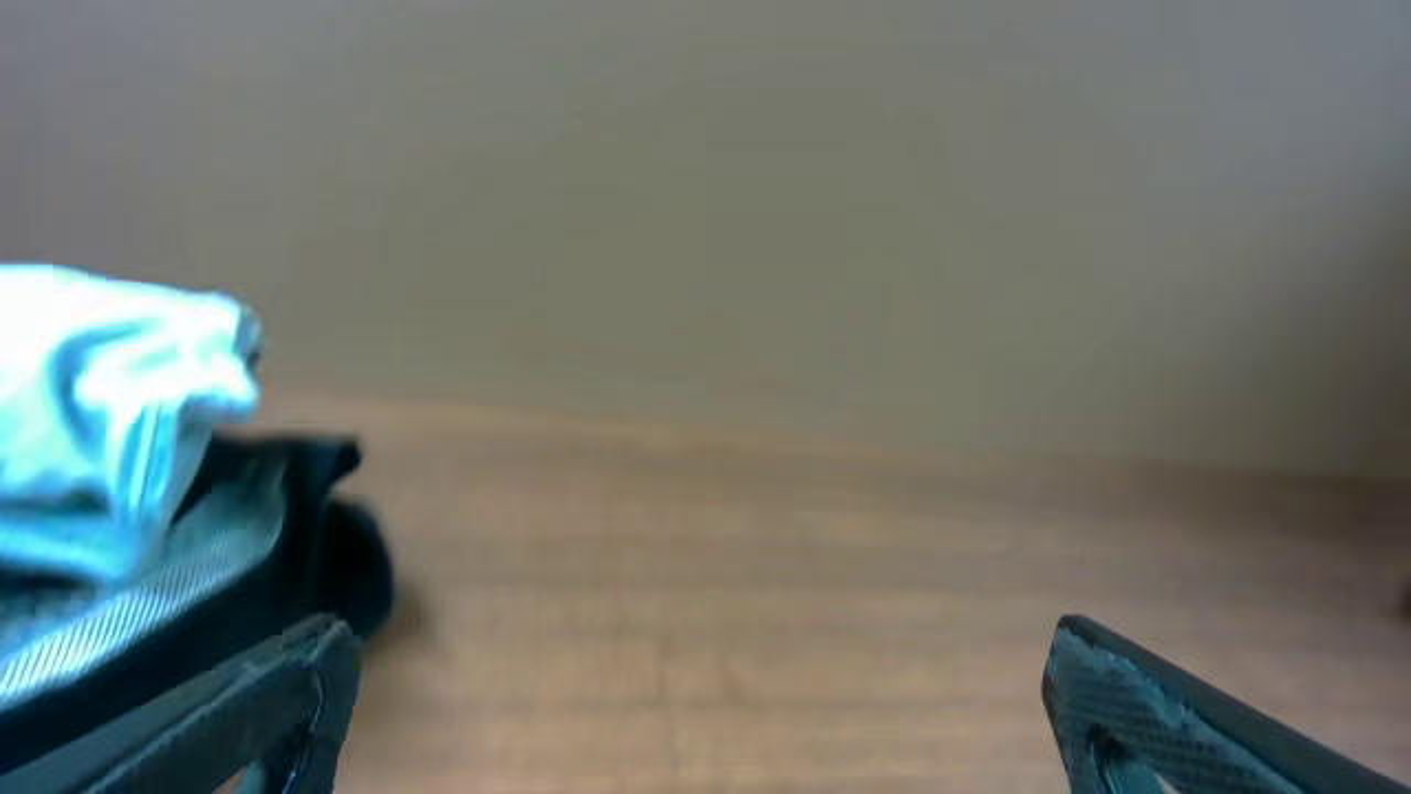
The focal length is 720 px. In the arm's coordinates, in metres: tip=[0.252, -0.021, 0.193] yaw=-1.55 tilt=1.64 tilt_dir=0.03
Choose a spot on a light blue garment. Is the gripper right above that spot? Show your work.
Light blue garment: at (124, 351)
Going straight down, the gripper lands: below the picture
Gap right in the picture ≈ -0.205 m
Gap up in the picture ≈ 0.167 m
Picture right, in the arm's axes = (cos(yaw), sin(yaw)) = (cos(-1.55), sin(-1.55)) = (0.021, -1.000)
Picture up, in the arm's axes = (-sin(yaw), cos(yaw)) = (1.000, 0.021)
Move = gap right × picture right + gap up × picture up = -0.205 × (0.021, -1.000) + 0.167 × (1.000, 0.021) = (0.163, 0.209) m
New position = tip + move = (0.252, -0.021) + (0.163, 0.209) = (0.415, 0.188) m
Distance to move = √(0.163² + 0.209²) = 0.265 m
Lined up (within 0.02 m)? 0.265 ≥ 0.02, so no
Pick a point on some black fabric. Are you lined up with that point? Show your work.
Black fabric: at (325, 572)
Going straight down, the gripper lands: below the picture
Gap right in the picture ≈ -0.145 m
Gap up in the picture ≈ 0.189 m
Picture right, in the arm's axes = (cos(yaw), sin(yaw)) = (cos(-1.55), sin(-1.55)) = (0.021, -1.000)
Picture up, in the arm's axes = (-sin(yaw), cos(yaw)) = (1.000, 0.021)
Move = gap right × picture right + gap up × picture up = -0.145 × (0.021, -1.000) + 0.189 × (1.000, 0.021) = (0.186, 0.149) m
New position = tip + move = (0.252, -0.021) + (0.186, 0.149) = (0.438, 0.128) m
Distance to move = √(0.186² + 0.149²) = 0.238 m
Lined up (within 0.02 m)? 0.238 ≥ 0.02, so no
